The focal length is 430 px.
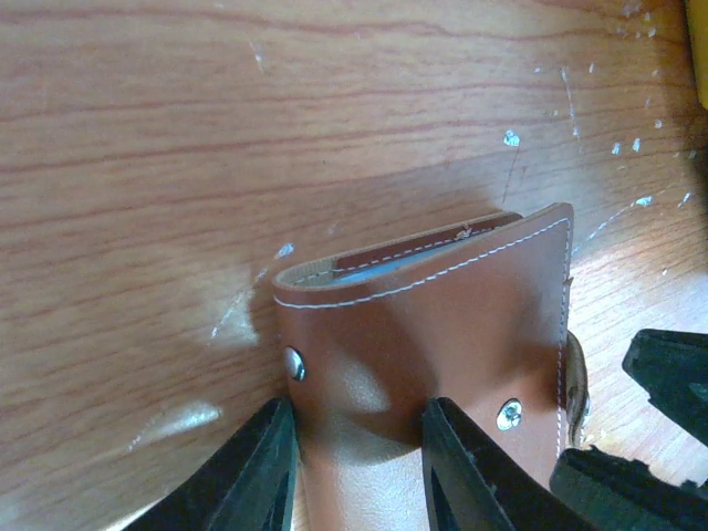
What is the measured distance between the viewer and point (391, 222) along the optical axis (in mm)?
98

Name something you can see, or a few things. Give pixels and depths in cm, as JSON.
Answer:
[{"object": "card holder", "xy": [441, 321], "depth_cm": 8.9}]

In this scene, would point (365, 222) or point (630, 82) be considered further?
point (630, 82)

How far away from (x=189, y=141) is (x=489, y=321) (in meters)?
0.072

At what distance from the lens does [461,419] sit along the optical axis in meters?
0.079

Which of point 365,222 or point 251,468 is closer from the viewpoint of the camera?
point 251,468

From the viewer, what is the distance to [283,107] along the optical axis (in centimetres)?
7.8

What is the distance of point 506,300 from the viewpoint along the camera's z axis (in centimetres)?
9.9

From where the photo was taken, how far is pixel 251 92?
0.243 ft

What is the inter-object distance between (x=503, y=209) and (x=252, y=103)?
74mm

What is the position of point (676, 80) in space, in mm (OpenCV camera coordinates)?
(112, -64, 147)

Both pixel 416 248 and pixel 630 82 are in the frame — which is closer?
pixel 416 248

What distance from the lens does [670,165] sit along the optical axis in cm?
16.2

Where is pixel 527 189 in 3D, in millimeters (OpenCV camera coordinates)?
(49, -22, 120)

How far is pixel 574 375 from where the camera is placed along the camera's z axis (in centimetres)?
12.1

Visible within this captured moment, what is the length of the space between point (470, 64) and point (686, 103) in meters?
0.111

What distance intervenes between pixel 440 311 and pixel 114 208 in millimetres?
62

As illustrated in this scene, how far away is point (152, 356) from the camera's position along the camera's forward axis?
0.254ft
